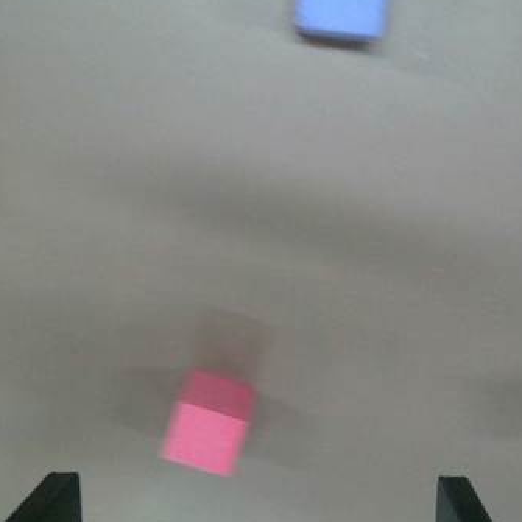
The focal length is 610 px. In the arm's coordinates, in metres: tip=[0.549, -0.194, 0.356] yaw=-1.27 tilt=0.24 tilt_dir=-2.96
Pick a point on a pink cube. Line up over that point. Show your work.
Pink cube: at (209, 423)
Spot straight below the gripper: (299, 195)
Error right in the picture ~ -0.077 m
Error up in the picture ~ -0.181 m
Picture right, in the arm's axes = (cos(yaw), sin(yaw)) = (cos(-1.27), sin(-1.27)) = (0.296, -0.955)
Picture up, in the arm's axes = (-sin(yaw), cos(yaw)) = (0.955, 0.296)
Move = error right * picture right + error up * picture up = -0.077 * (0.296, -0.955) + (-0.181) * (0.955, 0.296) = (-0.196, 0.020) m
Target = tip + move = (0.549, -0.194) + (-0.196, 0.020) = (0.353, -0.174) m
Length of the move = sqrt((-0.196)**2 + 0.020**2) = 0.197 m
Already lined up (within 0.02 m)? 0.197 >= 0.02, so no
